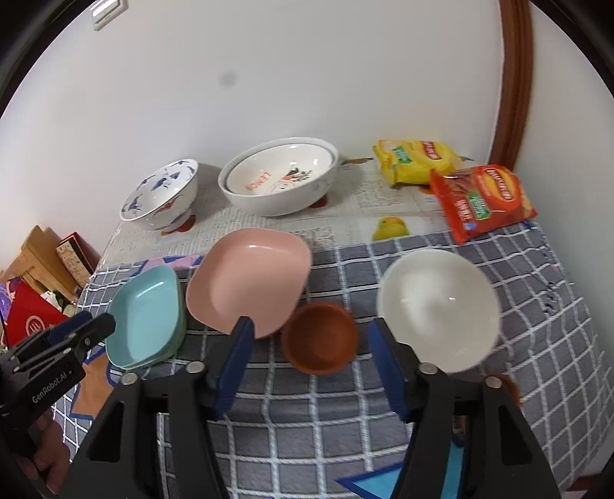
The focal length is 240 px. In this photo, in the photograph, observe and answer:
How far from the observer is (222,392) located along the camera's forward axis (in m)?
0.068

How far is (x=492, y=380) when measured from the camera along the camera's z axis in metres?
0.060

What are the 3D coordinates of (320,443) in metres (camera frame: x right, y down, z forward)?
(0.008, 0.165, 0.168)

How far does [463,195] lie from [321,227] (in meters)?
0.210

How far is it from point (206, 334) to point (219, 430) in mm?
116

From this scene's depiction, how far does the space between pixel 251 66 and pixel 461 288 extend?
1.531ft

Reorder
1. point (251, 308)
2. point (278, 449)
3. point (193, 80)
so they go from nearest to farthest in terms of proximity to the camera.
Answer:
point (278, 449)
point (251, 308)
point (193, 80)

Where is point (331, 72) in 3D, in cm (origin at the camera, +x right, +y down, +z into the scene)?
(3.5, -34.2, 32.5)

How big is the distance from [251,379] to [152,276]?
0.214 m

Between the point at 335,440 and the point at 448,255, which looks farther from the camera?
the point at 448,255

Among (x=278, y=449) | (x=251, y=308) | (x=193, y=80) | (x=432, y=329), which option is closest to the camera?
(x=278, y=449)

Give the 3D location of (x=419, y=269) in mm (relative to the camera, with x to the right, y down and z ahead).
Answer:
(108, 8, 222)

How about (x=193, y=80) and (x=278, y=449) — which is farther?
(x=193, y=80)

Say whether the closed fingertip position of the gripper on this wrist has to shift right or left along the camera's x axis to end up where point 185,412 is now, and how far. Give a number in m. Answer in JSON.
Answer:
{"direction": "left", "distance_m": 0.038}

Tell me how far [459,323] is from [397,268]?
0.088 meters

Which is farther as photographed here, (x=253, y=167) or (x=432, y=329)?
(x=253, y=167)

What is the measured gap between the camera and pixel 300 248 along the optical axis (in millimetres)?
282

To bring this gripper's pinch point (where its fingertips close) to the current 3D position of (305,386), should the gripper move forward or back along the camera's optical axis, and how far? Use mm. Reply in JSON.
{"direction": "forward", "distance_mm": 73}

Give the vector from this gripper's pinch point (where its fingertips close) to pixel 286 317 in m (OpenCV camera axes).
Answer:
(-0.026, 0.019, 0.099)

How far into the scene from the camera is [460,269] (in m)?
0.208

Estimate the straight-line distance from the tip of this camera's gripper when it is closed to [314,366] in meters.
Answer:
0.093

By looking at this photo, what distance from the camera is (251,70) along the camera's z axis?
30.8 cm

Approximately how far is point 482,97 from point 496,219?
0.341 meters

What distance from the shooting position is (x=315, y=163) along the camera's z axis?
1.309 feet

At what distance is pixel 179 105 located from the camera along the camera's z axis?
333 mm

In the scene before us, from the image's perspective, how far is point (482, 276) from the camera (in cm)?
19.1

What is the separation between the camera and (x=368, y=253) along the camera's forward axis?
29.5cm
